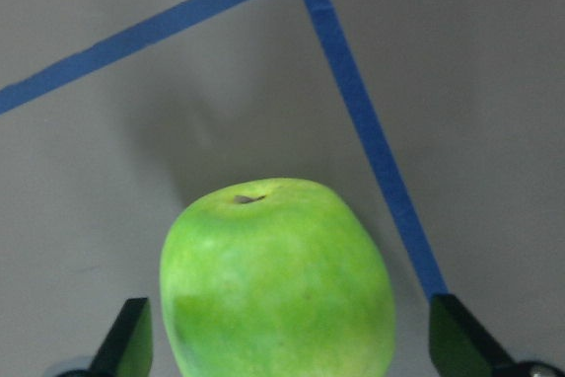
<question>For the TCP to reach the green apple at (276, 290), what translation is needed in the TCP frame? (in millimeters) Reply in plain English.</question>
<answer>Expressed in the hand's own frame, the displacement to the green apple at (276, 290) is 5 millimetres left, 14 millimetres up and 19 millimetres back.</answer>
